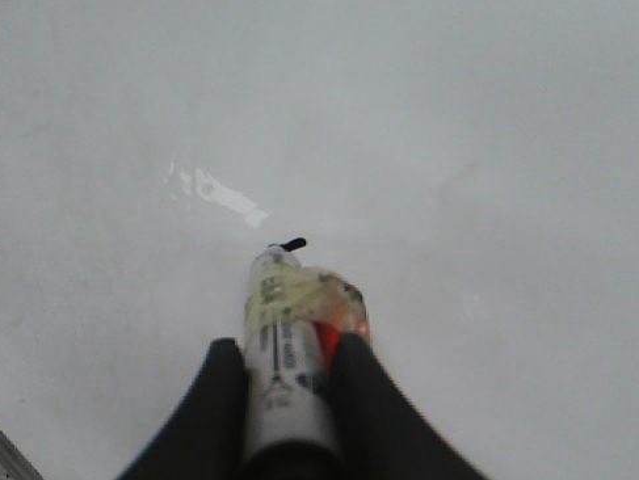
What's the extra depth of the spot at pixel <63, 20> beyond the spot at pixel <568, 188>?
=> ~3.2 inches
